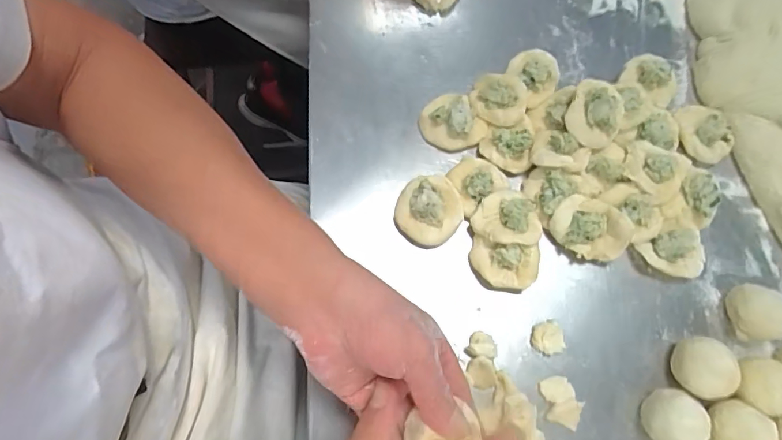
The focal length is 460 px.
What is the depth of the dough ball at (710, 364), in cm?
37.3
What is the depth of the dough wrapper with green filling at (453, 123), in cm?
43.2
